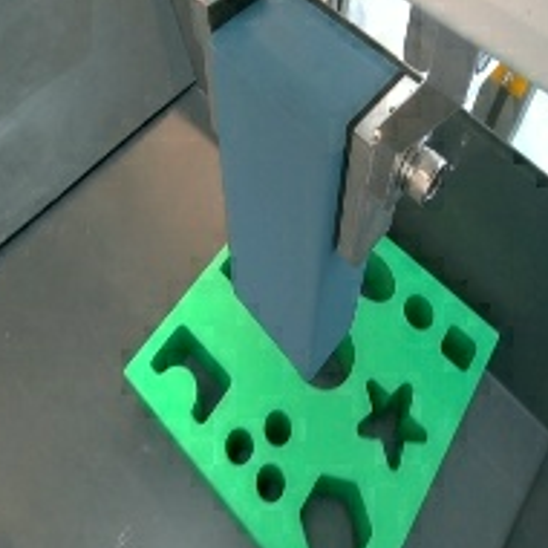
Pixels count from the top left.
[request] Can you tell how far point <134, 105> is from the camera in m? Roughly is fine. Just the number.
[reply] 0.54
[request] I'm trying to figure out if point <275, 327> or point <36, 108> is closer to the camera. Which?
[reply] point <275, 327>
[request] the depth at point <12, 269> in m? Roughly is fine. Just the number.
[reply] 0.46
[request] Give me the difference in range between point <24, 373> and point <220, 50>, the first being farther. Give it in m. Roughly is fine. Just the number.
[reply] 0.29
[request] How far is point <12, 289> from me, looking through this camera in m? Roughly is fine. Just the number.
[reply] 0.46
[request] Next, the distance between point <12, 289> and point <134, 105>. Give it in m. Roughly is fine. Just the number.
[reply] 0.21
